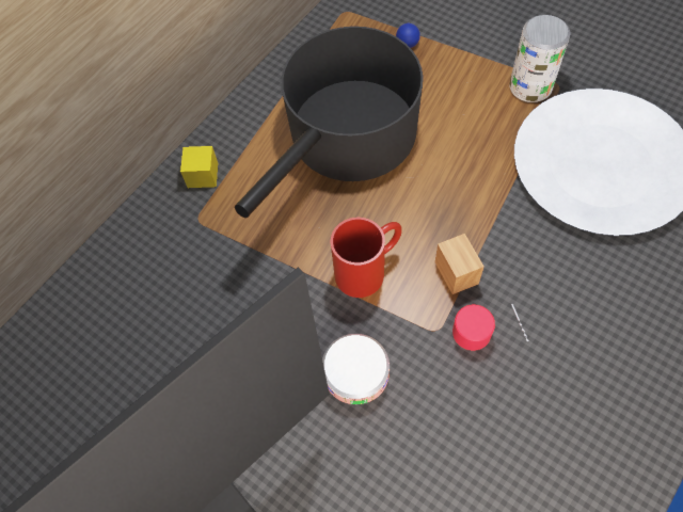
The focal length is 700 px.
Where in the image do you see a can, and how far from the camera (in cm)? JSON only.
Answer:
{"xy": [539, 58], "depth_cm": 100.7}

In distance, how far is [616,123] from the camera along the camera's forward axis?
1.064 m

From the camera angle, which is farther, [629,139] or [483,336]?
[629,139]

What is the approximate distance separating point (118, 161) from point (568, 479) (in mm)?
940

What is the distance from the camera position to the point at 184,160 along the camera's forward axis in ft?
3.354

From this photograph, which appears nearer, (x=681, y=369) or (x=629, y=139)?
(x=681, y=369)

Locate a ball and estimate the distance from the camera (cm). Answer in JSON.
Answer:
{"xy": [409, 34], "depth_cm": 112.6}

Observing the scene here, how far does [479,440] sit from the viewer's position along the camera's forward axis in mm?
861

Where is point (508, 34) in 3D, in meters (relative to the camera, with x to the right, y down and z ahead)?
(0.276, -0.366, 1.164)

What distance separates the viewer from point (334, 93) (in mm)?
1117

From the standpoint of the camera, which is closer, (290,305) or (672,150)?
(290,305)

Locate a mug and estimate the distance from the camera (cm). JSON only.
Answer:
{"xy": [361, 248], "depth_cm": 96.7}

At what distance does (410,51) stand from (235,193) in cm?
32.8

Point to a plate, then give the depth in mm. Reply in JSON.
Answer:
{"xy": [606, 161], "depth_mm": 1036}

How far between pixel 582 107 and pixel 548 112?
5.5cm

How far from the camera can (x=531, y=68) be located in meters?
1.030

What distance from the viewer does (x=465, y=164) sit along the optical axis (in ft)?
3.438

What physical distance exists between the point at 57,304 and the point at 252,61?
2.465ft

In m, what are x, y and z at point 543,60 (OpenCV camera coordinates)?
(0.289, -0.280, 1.009)

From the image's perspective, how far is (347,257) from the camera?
98.0cm

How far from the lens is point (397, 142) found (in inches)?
39.07
